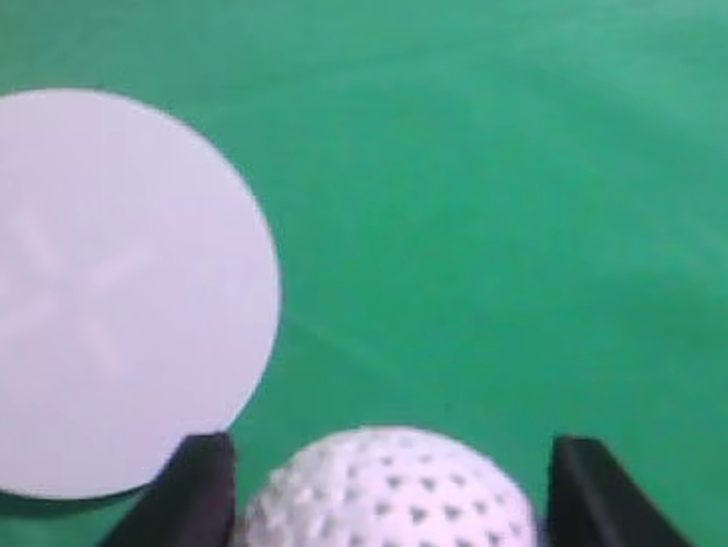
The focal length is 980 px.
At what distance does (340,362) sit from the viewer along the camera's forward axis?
11.44 inches

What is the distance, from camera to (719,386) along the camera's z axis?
11.19 inches

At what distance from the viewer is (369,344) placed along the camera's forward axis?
0.290m

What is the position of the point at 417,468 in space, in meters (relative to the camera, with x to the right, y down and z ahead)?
(0.006, 0.020, 0.103)

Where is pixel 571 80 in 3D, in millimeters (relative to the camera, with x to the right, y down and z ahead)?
(61, -57, 286)

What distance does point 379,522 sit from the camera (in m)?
0.098

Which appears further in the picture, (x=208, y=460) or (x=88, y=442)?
(x=88, y=442)

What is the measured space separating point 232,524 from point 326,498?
12mm

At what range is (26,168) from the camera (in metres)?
0.284

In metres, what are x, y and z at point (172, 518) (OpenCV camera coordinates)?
(-0.019, 0.024, 0.096)

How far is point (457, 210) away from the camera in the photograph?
288 millimetres

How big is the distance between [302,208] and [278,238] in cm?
1.1

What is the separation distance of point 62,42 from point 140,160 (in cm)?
4.5

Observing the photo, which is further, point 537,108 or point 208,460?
point 537,108

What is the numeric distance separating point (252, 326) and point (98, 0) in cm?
10.8

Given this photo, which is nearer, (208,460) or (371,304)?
(208,460)

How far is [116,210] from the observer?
0.286 metres

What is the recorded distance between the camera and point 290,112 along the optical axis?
29.1cm

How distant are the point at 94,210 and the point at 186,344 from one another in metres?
0.047

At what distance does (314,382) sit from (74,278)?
0.076 m

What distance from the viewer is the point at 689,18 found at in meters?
0.284
